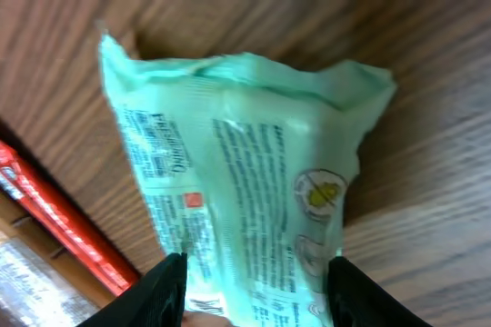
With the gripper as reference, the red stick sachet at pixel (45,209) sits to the left.
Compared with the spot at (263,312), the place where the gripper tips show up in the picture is higher.
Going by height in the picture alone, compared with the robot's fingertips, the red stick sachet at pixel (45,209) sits higher.
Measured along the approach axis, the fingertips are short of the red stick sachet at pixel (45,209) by 0.057 metres.
